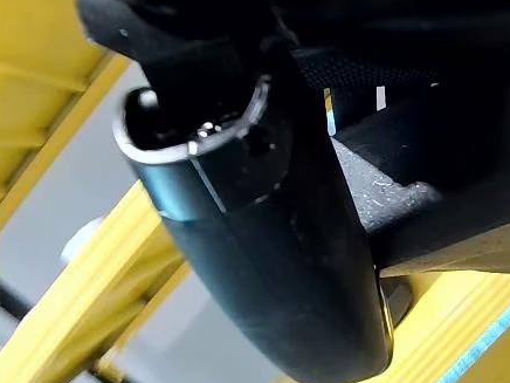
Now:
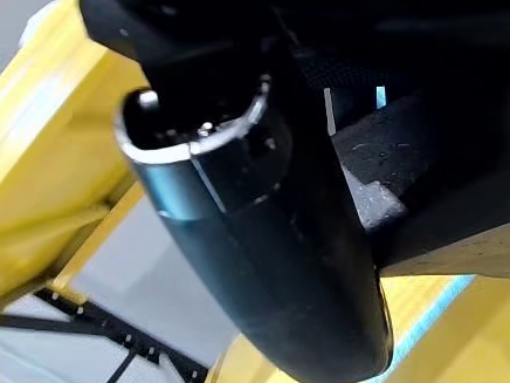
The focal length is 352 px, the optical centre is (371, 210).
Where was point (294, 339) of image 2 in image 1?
on the gripper
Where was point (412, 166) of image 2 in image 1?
moved
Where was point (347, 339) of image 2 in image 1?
on the gripper
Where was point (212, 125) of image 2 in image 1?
on the gripper
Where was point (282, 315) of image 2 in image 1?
on the gripper
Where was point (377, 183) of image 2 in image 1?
moved
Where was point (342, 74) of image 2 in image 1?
on the gripper
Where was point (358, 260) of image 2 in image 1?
on the gripper
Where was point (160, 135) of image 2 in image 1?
on the gripper
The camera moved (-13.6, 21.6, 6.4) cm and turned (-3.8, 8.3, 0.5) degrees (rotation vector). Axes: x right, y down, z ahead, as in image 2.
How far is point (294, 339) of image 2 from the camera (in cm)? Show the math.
In image 1: it moves with the camera, so can't triangulate
Depth ≈ 6.9 cm
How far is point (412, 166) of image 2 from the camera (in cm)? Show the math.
In image 1: it moved, so can't triangulate
Depth ≈ 8.2 cm
